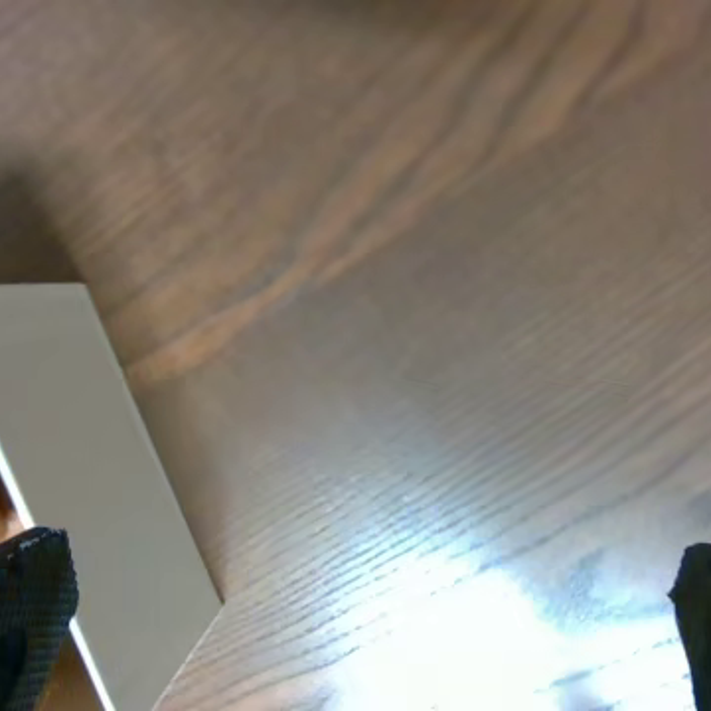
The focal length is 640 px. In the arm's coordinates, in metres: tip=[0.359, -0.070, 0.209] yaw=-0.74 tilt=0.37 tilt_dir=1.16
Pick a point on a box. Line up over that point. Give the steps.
Box: at (22, 338)
Spot straight below the gripper: (428, 392)
Gap right in the image ~ -0.164 m
Gap up in the image ~ 0.029 m
Image right, in the arm's axes = (cos(yaw), sin(yaw)) = (cos(-0.74), sin(-0.74)) = (0.738, -0.674)
Image up, in the arm's axes = (-sin(yaw), cos(yaw)) = (0.674, 0.738)
Move = gap right * image right + gap up * image up = -0.164 * (0.738, -0.674) + 0.029 * (0.674, 0.738) = (-0.101, 0.132) m
Target = tip + move = (0.359, -0.070) + (-0.101, 0.132) = (0.258, 0.062) m
Length of the move = sqrt((-0.101)**2 + 0.132**2) = 0.166 m
Lined up to begin with (within 0.02 m)? 0.166 >= 0.02, so no
